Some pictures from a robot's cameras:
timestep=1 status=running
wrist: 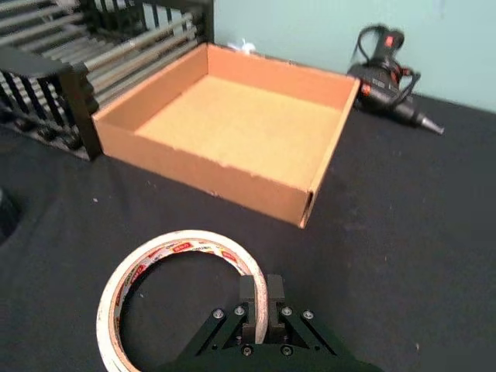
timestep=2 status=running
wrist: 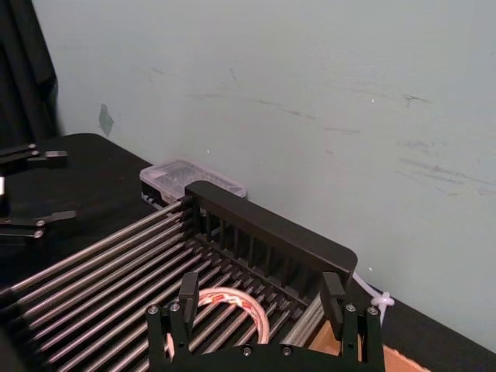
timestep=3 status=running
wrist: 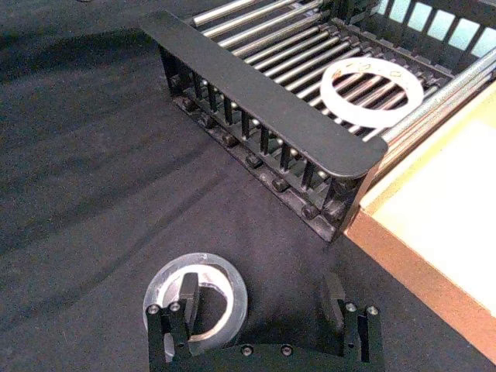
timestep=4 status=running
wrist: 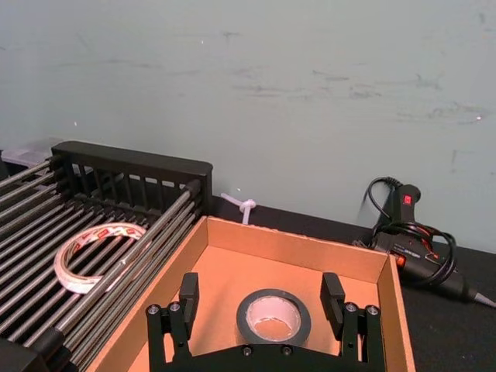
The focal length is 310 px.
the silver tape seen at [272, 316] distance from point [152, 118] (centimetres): 32.0
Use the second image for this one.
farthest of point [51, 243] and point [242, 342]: point [51, 243]
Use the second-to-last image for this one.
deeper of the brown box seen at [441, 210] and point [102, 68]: point [102, 68]
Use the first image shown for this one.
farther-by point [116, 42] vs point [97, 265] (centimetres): 24.4
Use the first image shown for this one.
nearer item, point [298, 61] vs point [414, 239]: point [414, 239]
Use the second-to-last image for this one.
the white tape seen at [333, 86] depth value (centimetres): 30.7
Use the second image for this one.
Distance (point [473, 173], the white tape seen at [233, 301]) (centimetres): 25.3
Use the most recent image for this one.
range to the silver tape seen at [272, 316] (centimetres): 26.9
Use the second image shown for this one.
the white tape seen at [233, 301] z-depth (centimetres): 31.2
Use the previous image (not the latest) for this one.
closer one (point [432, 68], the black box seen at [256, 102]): black box seen at [256, 102]
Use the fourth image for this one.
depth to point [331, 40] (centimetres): 31.9
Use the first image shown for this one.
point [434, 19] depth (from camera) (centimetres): 36.1
